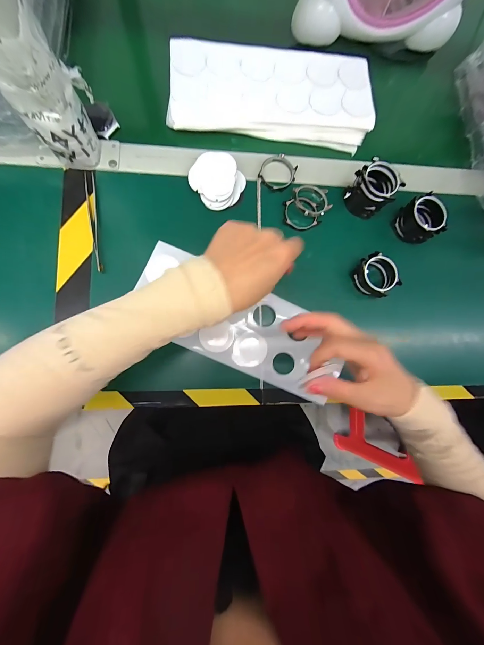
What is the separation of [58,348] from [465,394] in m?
0.482

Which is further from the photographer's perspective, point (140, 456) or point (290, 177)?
point (140, 456)

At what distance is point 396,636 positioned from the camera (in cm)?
14.9

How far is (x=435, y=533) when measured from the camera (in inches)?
9.04

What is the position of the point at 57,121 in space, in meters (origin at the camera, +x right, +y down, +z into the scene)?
(-0.188, -0.204, 0.258)

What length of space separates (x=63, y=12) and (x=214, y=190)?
12.07 inches

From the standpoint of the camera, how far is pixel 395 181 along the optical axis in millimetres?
322

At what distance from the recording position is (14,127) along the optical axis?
0.284 metres

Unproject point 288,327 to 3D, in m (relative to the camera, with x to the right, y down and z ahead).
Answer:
(0.045, 0.005, 0.243)

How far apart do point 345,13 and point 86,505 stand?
0.671 m

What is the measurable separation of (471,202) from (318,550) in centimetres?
48.4

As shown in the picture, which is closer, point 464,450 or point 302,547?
point 302,547

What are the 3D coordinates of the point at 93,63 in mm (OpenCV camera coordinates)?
(-263, -458, 450)

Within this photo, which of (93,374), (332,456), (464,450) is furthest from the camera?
(332,456)

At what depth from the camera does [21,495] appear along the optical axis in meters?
0.158

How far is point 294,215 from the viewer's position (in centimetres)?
35.5

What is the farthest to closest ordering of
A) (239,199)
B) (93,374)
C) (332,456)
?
(332,456)
(239,199)
(93,374)

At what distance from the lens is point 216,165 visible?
33.2cm

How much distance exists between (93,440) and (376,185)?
1185mm

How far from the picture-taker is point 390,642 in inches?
5.80

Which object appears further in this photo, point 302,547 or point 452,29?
point 452,29

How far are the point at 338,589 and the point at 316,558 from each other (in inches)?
0.89

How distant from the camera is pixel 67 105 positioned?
0.832 feet
